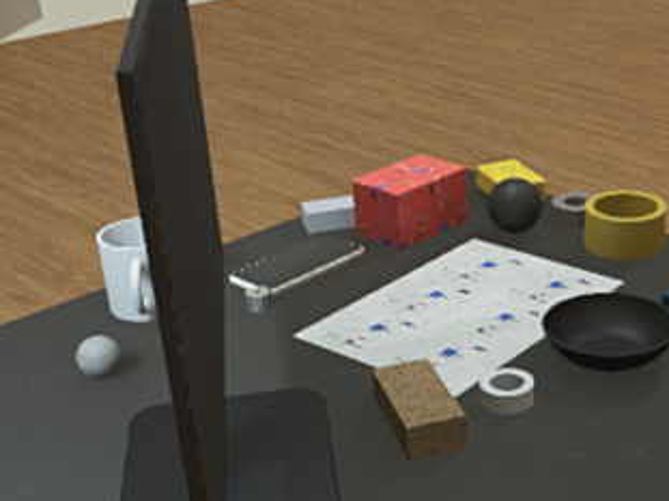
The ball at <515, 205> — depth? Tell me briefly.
Maybe 139 cm.
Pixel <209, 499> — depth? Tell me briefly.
Maybe 73 cm.
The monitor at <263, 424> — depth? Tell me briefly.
Maybe 107 cm.
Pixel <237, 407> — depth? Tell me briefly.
Maybe 110 cm.
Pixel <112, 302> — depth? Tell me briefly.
Maybe 131 cm.
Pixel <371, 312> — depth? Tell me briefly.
Maybe 127 cm.
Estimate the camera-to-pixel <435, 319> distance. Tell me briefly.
Maybe 124 cm.
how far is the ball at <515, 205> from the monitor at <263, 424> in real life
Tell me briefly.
Around 47 cm, point to point.
